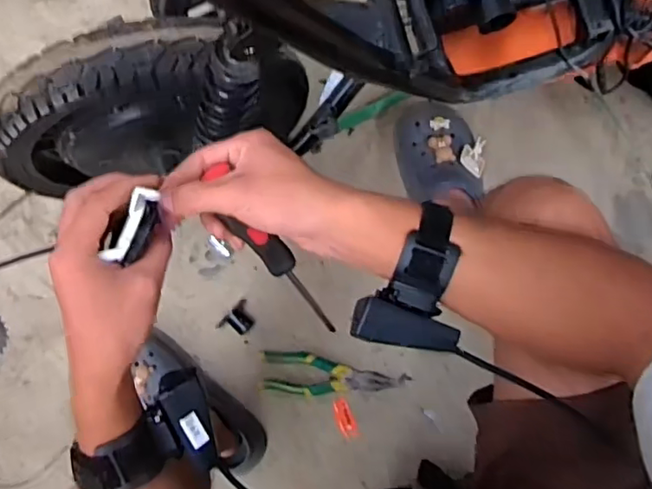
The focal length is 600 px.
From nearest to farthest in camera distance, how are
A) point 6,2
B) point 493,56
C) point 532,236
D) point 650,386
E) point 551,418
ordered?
point 650,386 < point 532,236 < point 551,418 < point 493,56 < point 6,2

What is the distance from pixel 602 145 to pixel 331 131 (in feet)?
1.587

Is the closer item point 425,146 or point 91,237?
point 91,237

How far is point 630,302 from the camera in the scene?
37.3 centimetres

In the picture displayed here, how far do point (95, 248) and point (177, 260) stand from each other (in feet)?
1.740

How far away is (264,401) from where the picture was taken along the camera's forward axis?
895 millimetres

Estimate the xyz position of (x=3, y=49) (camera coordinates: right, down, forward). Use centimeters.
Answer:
(-54.9, -33.2, 98.6)

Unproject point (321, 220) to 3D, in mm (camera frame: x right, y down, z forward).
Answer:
(-3, -17, 409)

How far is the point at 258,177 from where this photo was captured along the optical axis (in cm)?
39.9

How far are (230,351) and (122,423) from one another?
0.525 meters

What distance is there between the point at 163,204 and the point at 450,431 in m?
0.634

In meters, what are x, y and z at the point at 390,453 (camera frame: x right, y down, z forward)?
(0.094, 0.309, 0.895)

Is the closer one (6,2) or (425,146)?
(425,146)

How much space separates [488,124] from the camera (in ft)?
3.053

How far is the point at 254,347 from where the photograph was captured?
0.912 metres

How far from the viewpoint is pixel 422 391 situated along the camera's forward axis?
89.9cm

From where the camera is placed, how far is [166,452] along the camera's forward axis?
41.0 cm

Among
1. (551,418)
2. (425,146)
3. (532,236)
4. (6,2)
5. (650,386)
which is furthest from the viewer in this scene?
(6,2)

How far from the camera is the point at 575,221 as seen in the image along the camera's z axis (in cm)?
45.1

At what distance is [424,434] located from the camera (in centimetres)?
89.2

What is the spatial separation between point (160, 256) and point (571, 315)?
270mm

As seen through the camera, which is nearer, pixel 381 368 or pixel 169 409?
pixel 169 409

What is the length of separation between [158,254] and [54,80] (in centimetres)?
25.8
